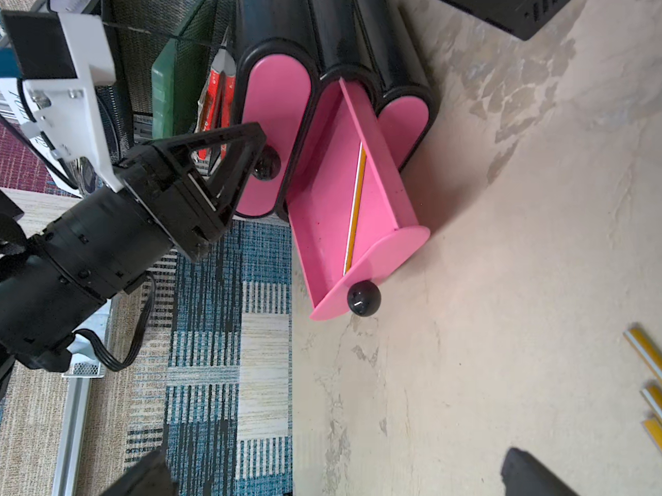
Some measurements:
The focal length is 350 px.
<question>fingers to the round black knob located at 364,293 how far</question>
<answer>approx. 21.9 cm</answer>
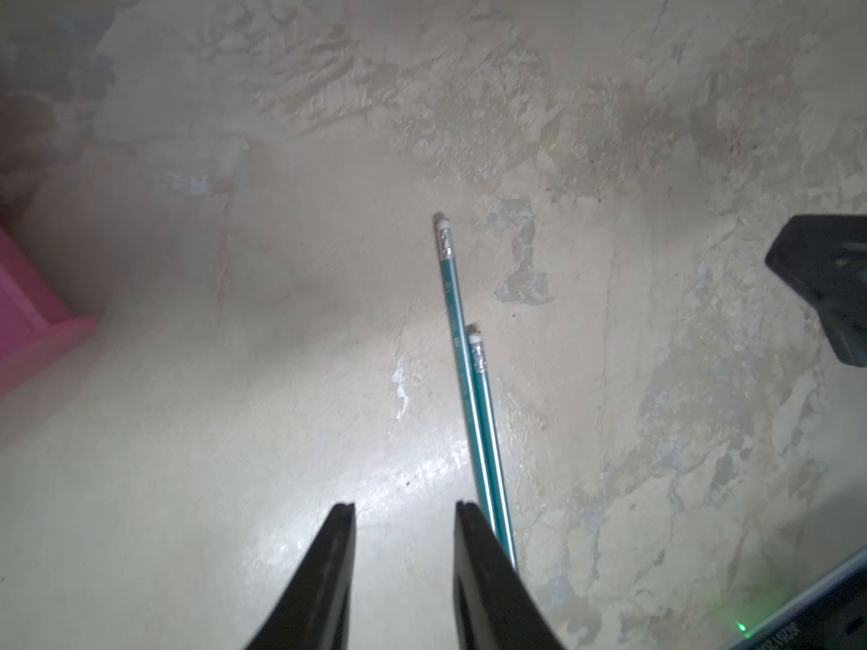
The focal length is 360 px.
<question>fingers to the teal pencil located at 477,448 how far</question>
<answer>approx. 10.2 cm</answer>
